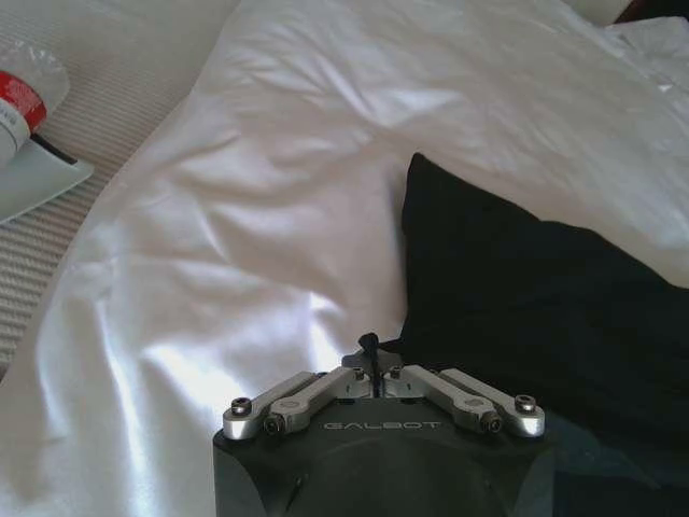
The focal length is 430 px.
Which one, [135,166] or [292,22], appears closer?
[135,166]

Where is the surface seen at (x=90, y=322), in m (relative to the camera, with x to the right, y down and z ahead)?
(-0.135, 0.030, 0.222)

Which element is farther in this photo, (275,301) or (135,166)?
(135,166)

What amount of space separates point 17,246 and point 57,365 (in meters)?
0.24

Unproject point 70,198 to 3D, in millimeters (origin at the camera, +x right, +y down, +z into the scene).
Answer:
(-284, -69, 430)

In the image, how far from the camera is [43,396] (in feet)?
0.68

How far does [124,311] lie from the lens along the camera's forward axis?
0.22 metres

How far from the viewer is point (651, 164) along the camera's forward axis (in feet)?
2.27

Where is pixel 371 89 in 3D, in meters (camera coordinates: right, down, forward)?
(0.026, -0.192, 0.462)

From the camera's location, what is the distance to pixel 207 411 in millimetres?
210

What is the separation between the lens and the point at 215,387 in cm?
21.3

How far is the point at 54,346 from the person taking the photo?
0.22 m

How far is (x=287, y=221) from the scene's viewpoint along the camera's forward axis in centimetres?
29.4

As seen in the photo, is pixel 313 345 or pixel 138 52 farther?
pixel 138 52

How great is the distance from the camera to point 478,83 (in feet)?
1.84

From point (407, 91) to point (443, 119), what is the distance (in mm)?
53

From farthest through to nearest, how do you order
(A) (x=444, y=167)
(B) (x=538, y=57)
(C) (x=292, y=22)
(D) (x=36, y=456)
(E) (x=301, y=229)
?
1. (B) (x=538, y=57)
2. (C) (x=292, y=22)
3. (A) (x=444, y=167)
4. (E) (x=301, y=229)
5. (D) (x=36, y=456)

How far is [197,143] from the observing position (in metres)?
0.34

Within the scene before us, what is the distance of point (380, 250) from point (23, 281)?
1.019ft

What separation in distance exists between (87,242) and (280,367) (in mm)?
146

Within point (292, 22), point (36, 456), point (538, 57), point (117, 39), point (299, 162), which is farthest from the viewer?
point (538, 57)

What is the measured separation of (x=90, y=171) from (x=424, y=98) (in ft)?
1.22

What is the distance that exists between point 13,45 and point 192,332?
0.44 meters
